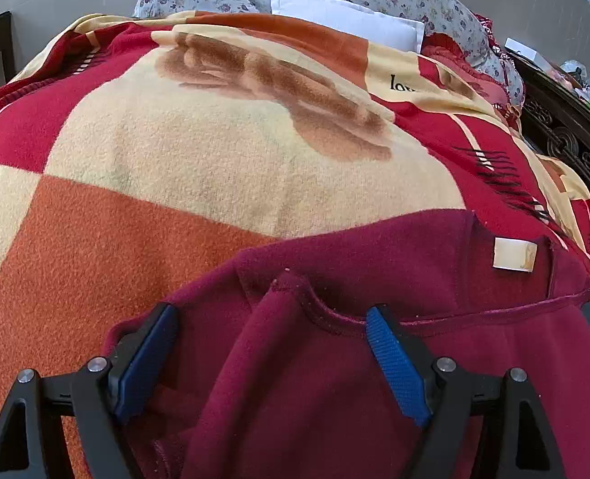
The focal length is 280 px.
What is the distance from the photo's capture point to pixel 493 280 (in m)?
0.130

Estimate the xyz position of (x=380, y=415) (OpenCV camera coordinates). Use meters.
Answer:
(0.034, 0.066, 0.087)

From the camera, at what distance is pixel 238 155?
129 millimetres

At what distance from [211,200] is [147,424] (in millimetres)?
98

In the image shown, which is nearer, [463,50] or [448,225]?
[448,225]

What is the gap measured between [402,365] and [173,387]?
7.8 centimetres

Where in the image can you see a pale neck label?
[514,254]

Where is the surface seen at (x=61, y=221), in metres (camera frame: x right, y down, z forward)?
(-0.112, -0.008, 0.100)

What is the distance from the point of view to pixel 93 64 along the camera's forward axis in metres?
0.220

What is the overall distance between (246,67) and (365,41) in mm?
246

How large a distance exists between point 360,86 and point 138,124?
0.289 meters

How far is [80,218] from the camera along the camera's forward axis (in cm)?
10.3

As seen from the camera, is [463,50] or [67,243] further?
[463,50]

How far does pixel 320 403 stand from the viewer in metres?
0.087

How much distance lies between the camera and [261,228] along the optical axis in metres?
0.123

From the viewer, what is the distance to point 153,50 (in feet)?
0.629

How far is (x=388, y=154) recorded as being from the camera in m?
0.155

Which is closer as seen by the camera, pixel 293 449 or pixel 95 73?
pixel 293 449
